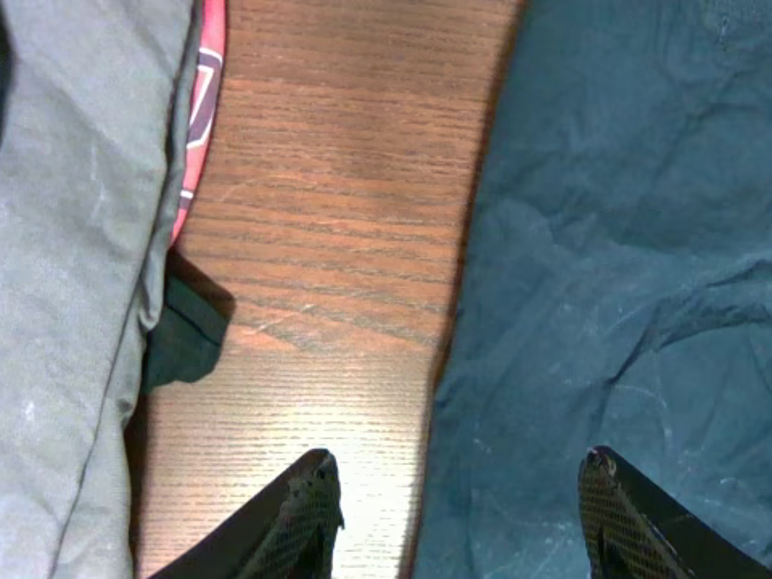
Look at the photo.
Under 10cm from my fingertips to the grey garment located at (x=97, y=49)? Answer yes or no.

No.

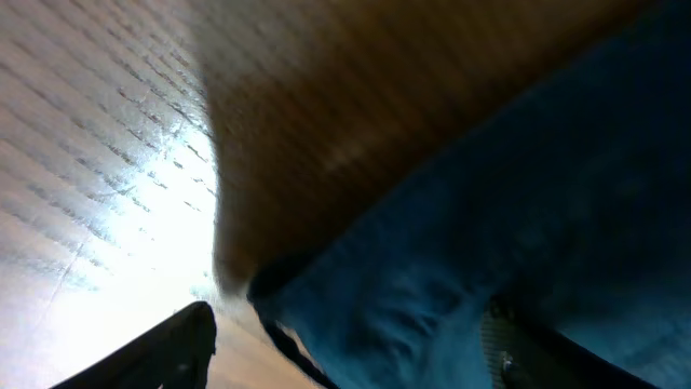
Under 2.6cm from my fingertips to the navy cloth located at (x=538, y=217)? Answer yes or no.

No.

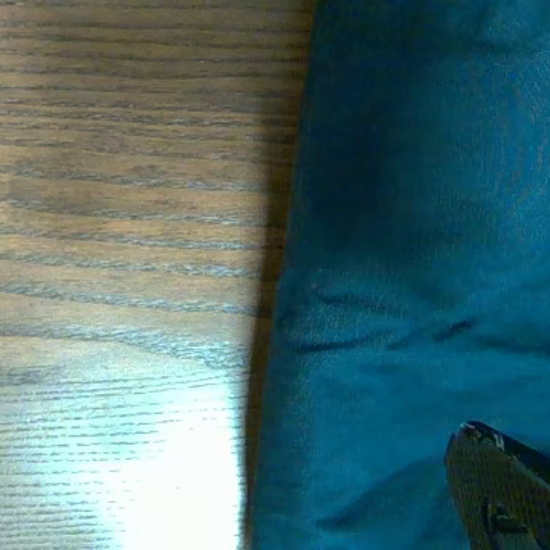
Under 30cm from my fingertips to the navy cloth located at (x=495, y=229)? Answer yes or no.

Yes.

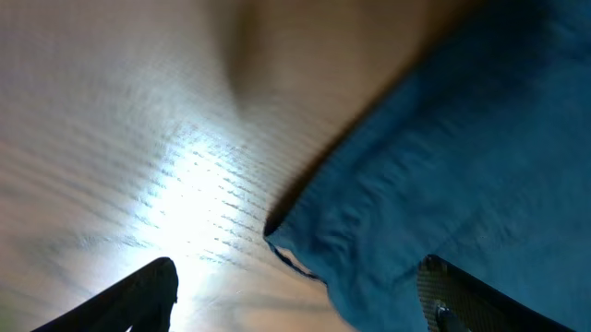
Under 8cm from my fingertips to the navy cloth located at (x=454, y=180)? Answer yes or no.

No.

